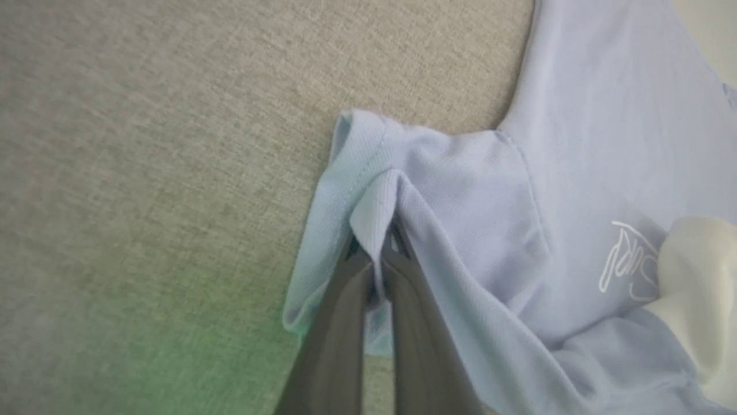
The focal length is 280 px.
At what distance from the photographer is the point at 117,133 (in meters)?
0.080

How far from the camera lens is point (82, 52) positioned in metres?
0.078

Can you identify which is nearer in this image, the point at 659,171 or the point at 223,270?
the point at 223,270

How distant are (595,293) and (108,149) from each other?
0.752 ft

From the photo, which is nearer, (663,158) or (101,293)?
(101,293)

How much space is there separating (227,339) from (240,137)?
2.59 inches

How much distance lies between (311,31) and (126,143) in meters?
0.070

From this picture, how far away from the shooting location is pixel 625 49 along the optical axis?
173mm

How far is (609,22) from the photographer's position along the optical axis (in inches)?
6.52

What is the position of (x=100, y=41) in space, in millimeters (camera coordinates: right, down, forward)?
(-80, -46, 79)

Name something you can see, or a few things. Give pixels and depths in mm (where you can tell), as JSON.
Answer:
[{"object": "white collar", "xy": [702, 271]}, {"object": "blue shirt", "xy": [575, 144], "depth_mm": 152}, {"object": "sleeve", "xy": [461, 189]}]

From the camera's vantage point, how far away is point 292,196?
9.6 centimetres

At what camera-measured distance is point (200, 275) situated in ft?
0.285

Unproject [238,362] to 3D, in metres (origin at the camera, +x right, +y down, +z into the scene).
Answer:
(-0.043, 0.055, 0.091)

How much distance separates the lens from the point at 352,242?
0.092m

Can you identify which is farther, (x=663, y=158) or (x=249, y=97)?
(x=663, y=158)

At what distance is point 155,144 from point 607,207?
0.717 feet

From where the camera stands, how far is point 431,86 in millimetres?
115
